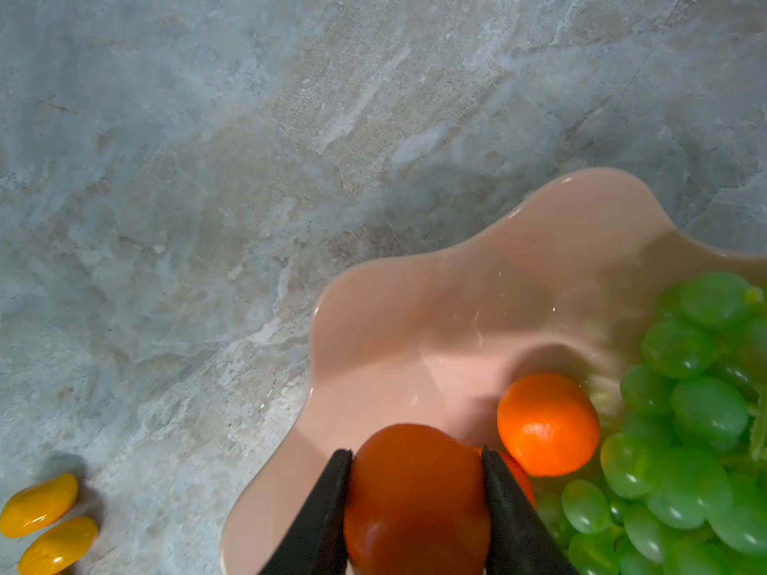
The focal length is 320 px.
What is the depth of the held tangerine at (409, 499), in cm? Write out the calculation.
True size ≈ 3.4 cm
Edges: (348, 499), (485, 499)
Size in the image = 485 - 348 = 137 px
Distance from the camera = focal length * true size / size in the image = 320 * 3.4 / 137 = 7.9 cm
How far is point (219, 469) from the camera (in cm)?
19.1
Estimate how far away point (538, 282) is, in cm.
14.0
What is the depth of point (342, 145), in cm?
19.2
